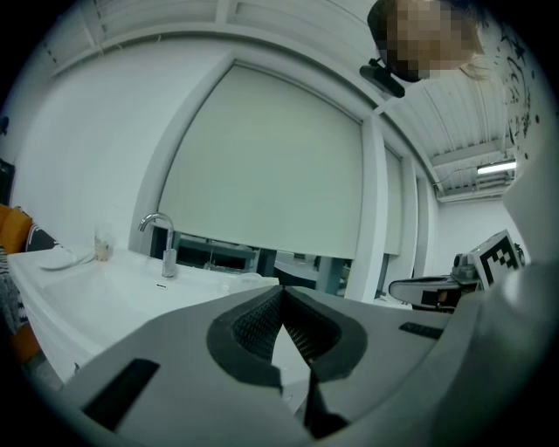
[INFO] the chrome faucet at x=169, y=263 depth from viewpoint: 40.0 cm
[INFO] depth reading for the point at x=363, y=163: 120.8 cm
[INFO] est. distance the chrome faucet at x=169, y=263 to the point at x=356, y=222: 134.9 cm
